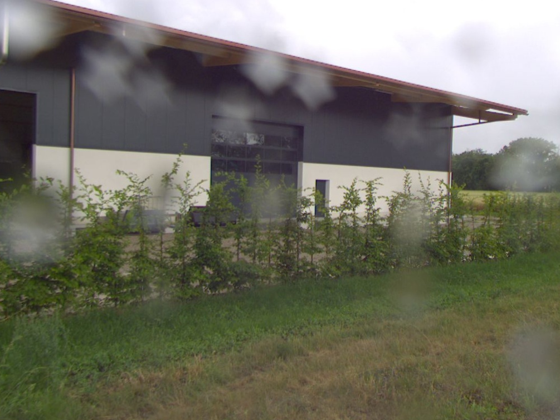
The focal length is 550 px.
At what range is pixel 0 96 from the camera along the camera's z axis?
4102cm

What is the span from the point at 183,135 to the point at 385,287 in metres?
18.3

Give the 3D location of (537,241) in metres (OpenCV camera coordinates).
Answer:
(6.85, 0.80, 14.49)

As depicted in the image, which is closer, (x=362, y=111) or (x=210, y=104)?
(x=210, y=104)

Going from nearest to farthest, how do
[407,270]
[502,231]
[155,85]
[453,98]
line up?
[407,270] → [502,231] → [155,85] → [453,98]

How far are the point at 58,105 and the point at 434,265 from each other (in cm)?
1722

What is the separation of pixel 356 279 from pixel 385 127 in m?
26.8

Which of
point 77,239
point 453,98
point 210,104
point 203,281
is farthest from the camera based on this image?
point 453,98

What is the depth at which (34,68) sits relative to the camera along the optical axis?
21.8m

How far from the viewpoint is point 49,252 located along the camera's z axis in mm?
6597

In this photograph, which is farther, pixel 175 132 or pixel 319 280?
pixel 175 132

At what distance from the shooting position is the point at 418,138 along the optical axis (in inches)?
1464

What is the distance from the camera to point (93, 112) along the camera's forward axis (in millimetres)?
23299

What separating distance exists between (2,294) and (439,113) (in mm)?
35905

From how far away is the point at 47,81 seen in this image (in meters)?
22.1

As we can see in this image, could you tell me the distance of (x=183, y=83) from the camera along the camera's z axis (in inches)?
1018

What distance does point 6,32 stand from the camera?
11.0ft

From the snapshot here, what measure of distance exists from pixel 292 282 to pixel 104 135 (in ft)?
55.6

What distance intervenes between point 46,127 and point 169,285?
16905mm

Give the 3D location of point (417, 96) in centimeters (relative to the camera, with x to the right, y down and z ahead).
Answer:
(844, -677, 3361)

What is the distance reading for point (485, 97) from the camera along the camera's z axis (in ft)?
108

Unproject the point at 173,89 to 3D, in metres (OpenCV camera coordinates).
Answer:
(-4.92, -5.33, 25.54)
